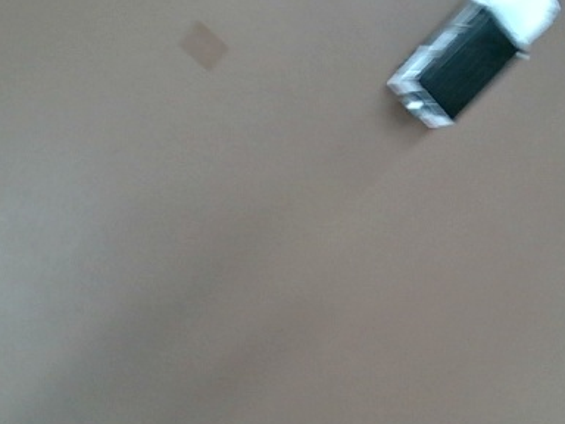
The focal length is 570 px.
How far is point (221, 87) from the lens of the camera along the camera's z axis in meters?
0.434

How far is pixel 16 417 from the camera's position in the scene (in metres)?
0.495

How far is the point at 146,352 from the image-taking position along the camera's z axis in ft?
1.593

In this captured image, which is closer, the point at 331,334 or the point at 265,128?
the point at 265,128

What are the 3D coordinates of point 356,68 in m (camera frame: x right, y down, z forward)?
(0.057, -0.108, 0.435)

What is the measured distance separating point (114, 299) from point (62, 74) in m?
0.179

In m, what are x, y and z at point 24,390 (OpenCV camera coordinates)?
(-0.221, 0.153, 0.489)

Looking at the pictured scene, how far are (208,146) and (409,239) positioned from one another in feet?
0.592

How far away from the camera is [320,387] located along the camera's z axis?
19.77 inches

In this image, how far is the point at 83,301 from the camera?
47.1 cm

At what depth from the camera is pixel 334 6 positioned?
423 mm

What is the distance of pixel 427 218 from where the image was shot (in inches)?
18.40

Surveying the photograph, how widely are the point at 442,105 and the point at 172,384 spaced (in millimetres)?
321

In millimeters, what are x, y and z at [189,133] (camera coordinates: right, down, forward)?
(-71, -60, 441)

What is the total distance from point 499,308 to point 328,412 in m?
0.180

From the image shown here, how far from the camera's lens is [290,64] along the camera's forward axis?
432 millimetres

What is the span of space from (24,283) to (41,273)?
0.68 inches

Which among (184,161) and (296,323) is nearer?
(184,161)

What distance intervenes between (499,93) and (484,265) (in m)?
0.144

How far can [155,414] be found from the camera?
50.1cm

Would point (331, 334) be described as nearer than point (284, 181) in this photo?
No
